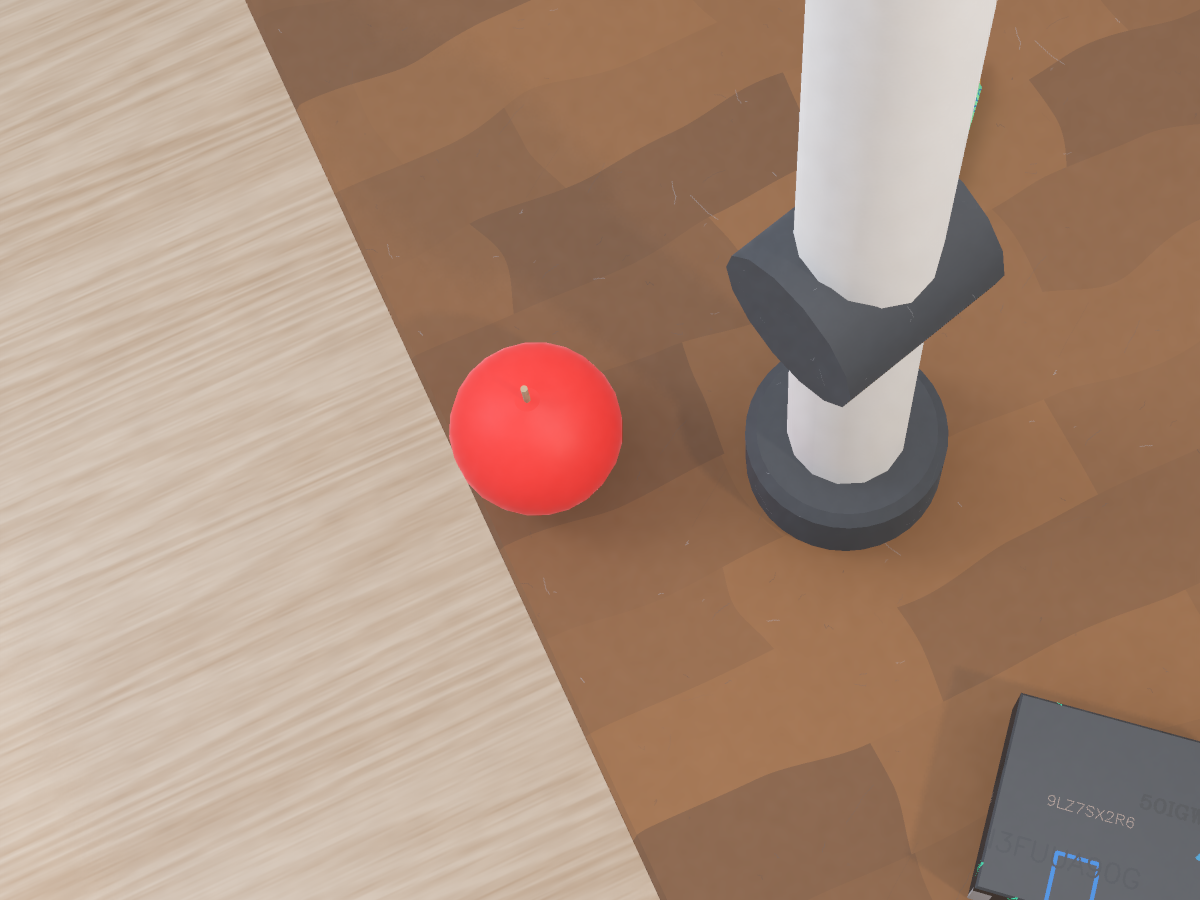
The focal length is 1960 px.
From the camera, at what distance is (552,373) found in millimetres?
697

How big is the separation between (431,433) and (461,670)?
0.18m

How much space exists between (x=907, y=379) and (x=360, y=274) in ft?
3.11

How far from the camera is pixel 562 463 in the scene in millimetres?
693

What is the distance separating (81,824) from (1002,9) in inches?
35.81

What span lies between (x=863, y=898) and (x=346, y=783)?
758 millimetres

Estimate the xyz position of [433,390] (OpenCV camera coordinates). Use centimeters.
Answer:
(-6.4, -2.3, 76.0)

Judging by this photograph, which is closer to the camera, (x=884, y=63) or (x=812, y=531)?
(x=884, y=63)

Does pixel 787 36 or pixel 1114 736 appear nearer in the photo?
pixel 1114 736

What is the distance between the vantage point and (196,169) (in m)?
1.57

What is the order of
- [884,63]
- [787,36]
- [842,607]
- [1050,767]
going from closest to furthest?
[884,63] < [1050,767] < [842,607] < [787,36]

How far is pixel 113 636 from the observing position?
1.44 m

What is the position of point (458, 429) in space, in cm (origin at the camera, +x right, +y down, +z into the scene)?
(-5.1, -0.7, 70.4)

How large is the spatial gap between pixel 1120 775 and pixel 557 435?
22.4cm

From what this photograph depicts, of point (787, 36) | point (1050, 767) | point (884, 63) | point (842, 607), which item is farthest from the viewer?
point (787, 36)

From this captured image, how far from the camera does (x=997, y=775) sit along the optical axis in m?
0.69

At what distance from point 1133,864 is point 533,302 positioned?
306 mm

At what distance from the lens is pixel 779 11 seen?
0.81m

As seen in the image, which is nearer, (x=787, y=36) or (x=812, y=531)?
(x=812, y=531)

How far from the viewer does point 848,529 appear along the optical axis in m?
0.70

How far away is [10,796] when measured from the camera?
4.595 feet

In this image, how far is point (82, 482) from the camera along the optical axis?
4.856 feet

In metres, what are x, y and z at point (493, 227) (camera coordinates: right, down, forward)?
(-0.042, -0.089, 0.783)
